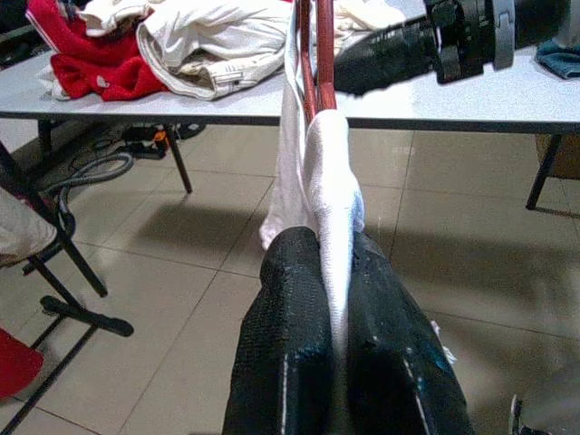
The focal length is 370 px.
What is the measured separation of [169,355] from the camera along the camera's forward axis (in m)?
1.030

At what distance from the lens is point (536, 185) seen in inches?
47.88

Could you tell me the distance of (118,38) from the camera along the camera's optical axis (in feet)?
2.178

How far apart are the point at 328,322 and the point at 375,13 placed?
0.844 m

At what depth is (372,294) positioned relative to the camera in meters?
0.063

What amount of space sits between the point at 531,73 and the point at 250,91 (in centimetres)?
40.9

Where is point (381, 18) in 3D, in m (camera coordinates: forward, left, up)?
(0.747, -0.183, 0.410)

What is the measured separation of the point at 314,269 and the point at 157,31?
65.6 centimetres

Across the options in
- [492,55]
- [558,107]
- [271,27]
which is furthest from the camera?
[271,27]

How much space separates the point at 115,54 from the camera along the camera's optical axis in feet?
2.185

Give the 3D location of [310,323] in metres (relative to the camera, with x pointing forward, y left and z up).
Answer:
(0.060, -0.003, -0.017)

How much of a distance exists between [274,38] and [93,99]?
350 mm

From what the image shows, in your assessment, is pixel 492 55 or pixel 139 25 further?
pixel 139 25

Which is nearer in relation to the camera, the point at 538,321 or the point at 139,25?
the point at 139,25

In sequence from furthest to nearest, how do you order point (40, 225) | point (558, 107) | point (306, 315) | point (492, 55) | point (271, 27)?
point (40, 225)
point (271, 27)
point (558, 107)
point (492, 55)
point (306, 315)

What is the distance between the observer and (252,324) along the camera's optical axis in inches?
2.53

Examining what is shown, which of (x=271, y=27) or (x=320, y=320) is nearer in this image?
(x=320, y=320)

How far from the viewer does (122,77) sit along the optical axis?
0.636 m

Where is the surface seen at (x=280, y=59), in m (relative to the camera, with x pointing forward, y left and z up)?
(0.606, 0.021, 0.264)

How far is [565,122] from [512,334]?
0.732m

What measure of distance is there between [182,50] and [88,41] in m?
0.178

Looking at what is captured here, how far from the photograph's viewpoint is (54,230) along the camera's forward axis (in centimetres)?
92.8

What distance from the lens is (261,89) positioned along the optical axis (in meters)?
0.591
